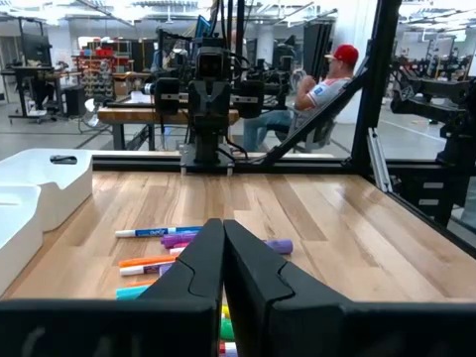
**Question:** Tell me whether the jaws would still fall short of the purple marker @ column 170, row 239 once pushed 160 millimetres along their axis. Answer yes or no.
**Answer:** Yes.

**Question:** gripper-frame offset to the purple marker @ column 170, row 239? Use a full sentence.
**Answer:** In the end effector's own frame, reaching the purple marker @ column 170, row 239 takes a move of 50 millimetres left, 177 millimetres down and 303 millimetres forward.

